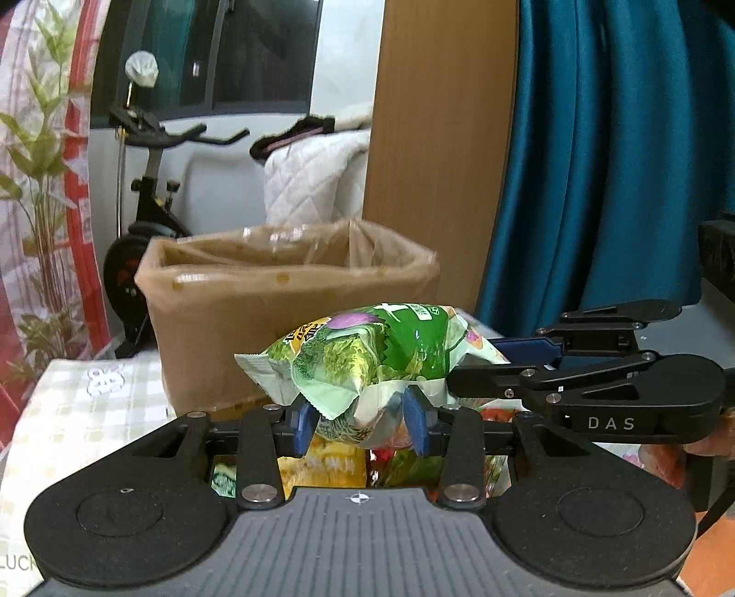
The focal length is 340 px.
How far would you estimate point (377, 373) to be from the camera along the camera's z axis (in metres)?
0.131

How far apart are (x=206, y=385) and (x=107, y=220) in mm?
1302

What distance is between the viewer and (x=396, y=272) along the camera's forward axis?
31.7 centimetres

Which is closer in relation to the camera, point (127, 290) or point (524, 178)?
point (524, 178)

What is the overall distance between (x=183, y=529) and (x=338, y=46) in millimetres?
1444

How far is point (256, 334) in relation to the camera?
267 mm

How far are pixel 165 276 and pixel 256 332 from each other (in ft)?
0.285

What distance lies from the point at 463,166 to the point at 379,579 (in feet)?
2.607

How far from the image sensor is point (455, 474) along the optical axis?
2.55 inches

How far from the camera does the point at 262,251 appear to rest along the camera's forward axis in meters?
0.465

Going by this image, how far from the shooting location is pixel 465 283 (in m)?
0.795

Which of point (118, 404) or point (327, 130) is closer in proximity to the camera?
point (118, 404)

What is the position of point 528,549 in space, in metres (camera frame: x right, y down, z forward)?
(0.027, 0.039, 0.040)

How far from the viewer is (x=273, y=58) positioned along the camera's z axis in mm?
1100

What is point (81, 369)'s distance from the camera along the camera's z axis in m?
0.401

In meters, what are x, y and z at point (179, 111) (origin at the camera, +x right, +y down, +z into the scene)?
(-0.815, -0.875, 1.176)

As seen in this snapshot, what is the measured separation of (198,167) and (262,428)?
53.89 inches

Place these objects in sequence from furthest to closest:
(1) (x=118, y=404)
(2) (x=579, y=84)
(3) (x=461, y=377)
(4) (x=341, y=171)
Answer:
(4) (x=341, y=171) > (2) (x=579, y=84) > (1) (x=118, y=404) > (3) (x=461, y=377)

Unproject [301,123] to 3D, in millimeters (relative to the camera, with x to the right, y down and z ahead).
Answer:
(-181, -545, 897)

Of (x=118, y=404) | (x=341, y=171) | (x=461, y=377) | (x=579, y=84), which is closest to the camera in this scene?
(x=461, y=377)

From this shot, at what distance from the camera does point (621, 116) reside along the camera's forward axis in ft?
1.489

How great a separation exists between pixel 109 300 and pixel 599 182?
1629 millimetres

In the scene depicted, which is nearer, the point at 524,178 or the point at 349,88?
the point at 524,178
